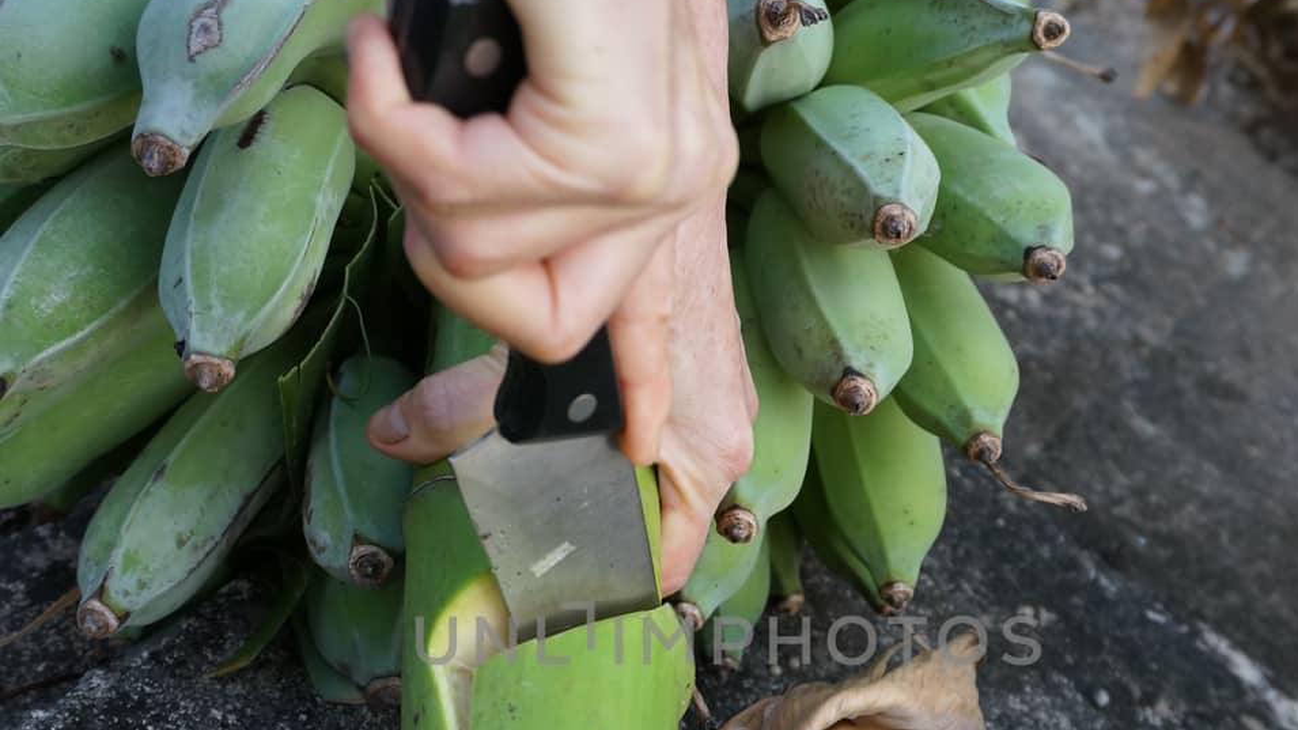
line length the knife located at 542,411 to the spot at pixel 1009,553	17.0 inches.
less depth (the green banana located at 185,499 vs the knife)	The knife.
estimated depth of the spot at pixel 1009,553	40.5 inches.
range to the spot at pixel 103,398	31.3 inches.
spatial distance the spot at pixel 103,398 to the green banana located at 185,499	1.8 inches.
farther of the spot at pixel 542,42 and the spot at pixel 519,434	The spot at pixel 519,434.
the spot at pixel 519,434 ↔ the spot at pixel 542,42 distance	4.7 inches.
